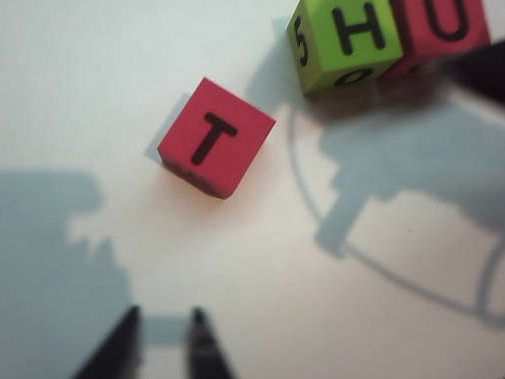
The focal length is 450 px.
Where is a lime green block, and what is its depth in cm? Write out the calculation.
Location: (343, 29)
Endpoints: (292, 47), (394, 23)
Apparent size = √((394 − 292)² + (47 − 23)²) = 105 px
Actual size ≈ 6.5 cm
Depth = focal length × actual size / apparent size = 450 × 6.5 / 105 = 27.9 cm
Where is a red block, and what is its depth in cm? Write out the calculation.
Location: (211, 145)
Endpoints: (177, 118), (250, 162)
Apparent size = √((250 − 177)² + (162 − 118)²) = 85 px
Actual size ≈ 4.9 cm
Depth = focal length × actual size / apparent size = 450 × 4.9 / 85 = 25.9 cm
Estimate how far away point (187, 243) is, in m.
0.29
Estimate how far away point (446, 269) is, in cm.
29.2
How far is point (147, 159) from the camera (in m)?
0.30
